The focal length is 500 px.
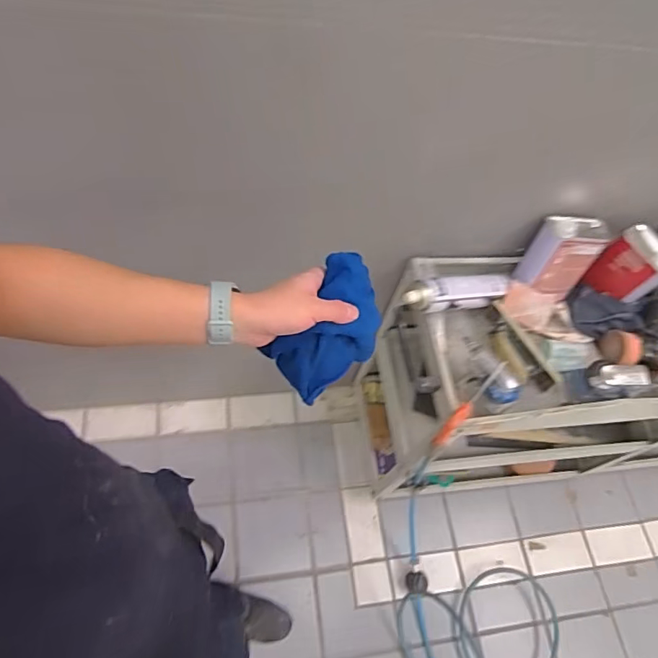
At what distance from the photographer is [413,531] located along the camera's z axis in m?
1.520

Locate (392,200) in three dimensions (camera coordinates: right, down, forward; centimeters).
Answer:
(12.0, -24.4, 94.7)

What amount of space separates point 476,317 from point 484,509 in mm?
793

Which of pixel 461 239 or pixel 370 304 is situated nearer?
pixel 370 304

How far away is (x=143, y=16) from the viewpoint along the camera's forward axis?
56.2 centimetres

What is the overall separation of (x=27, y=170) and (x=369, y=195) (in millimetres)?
560

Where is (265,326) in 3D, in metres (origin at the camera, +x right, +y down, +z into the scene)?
(-0.064, -0.003, 0.502)

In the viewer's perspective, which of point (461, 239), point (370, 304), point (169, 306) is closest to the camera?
point (169, 306)

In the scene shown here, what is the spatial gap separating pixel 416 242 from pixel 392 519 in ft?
3.080

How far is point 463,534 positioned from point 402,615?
29.5 centimetres

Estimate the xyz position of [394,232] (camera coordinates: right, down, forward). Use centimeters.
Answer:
(13.1, -19.3, 99.4)

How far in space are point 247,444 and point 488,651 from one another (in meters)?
0.878

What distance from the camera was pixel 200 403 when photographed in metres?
1.577

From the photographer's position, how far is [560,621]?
4.559 ft

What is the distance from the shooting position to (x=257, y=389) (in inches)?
63.98

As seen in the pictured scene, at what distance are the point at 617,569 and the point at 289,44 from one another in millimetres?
1640

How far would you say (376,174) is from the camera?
35.76 inches

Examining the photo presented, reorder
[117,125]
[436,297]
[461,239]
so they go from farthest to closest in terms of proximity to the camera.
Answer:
1. [461,239]
2. [436,297]
3. [117,125]

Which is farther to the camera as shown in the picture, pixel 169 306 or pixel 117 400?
pixel 117 400

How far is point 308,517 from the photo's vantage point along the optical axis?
4.850 feet

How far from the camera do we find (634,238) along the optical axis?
0.968 metres

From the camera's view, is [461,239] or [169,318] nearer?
[169,318]

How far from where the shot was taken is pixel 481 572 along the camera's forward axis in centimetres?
144.0
